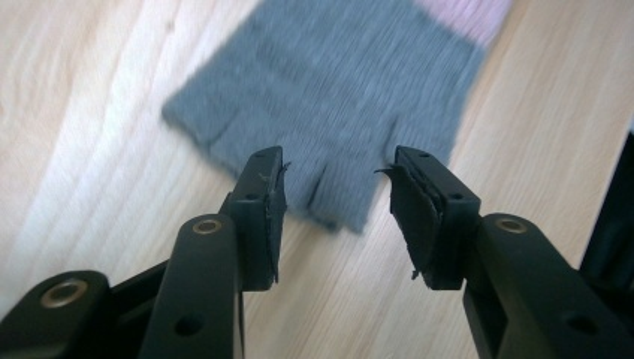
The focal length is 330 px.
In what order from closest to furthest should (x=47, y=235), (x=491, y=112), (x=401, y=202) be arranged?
(x=401, y=202) → (x=47, y=235) → (x=491, y=112)

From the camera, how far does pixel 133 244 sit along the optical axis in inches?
5.41

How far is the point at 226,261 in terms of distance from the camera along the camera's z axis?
64 millimetres

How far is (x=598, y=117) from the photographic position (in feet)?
0.58

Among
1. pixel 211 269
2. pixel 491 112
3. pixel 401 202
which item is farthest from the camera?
pixel 491 112

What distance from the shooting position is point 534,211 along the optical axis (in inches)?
6.51

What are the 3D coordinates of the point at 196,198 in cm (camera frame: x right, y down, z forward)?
(-5.3, 0.8, 14.3)

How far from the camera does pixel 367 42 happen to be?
16.2 cm

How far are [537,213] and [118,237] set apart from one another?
20.0 centimetres

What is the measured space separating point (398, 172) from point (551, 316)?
0.06 meters

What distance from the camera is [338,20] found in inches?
6.36

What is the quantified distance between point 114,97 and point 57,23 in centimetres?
4.2

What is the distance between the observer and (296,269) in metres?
0.15

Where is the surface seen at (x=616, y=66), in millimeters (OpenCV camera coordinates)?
(169, -64, 182)

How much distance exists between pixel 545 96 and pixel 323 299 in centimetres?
15.8

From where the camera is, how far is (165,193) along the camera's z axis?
5.57 inches

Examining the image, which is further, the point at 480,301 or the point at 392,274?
the point at 392,274

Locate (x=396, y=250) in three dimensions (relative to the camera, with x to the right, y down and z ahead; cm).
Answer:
(3.8, 3.3, 15.3)

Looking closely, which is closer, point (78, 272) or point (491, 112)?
point (78, 272)

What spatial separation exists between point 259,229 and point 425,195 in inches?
1.71

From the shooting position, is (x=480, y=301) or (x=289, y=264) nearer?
(x=480, y=301)

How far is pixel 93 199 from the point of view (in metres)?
0.14

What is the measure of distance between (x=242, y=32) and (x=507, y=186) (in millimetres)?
152
